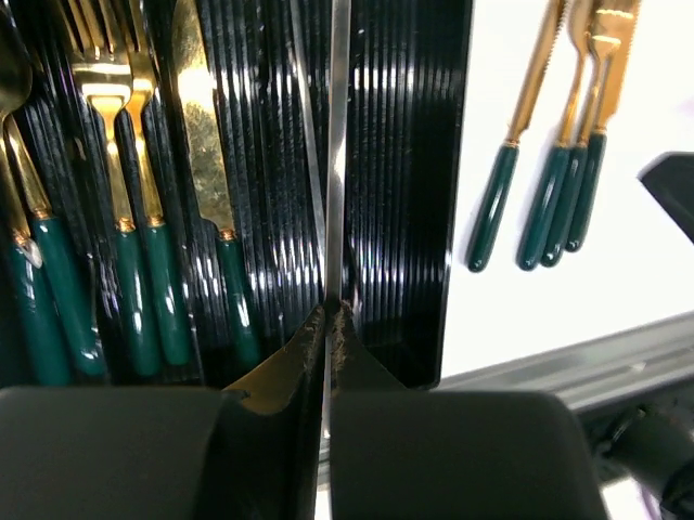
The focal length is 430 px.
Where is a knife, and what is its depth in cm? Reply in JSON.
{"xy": [196, 83], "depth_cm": 19.5}
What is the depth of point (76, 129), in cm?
18.8
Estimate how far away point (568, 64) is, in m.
0.25
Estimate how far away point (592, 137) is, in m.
0.27
